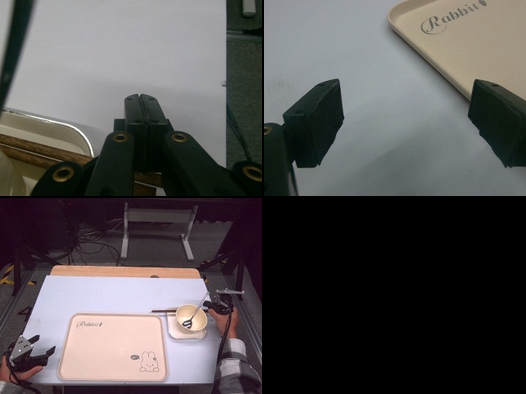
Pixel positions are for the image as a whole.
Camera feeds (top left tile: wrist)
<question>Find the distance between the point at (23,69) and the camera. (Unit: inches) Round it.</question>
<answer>7 inches</answer>
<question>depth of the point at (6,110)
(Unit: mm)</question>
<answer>155 millimeters</answer>
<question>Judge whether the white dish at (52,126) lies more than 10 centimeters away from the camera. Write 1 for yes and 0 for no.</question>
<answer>1</answer>
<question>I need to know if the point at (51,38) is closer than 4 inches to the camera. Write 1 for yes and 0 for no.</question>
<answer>0</answer>
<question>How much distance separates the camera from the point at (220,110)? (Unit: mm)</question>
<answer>140 millimeters</answer>
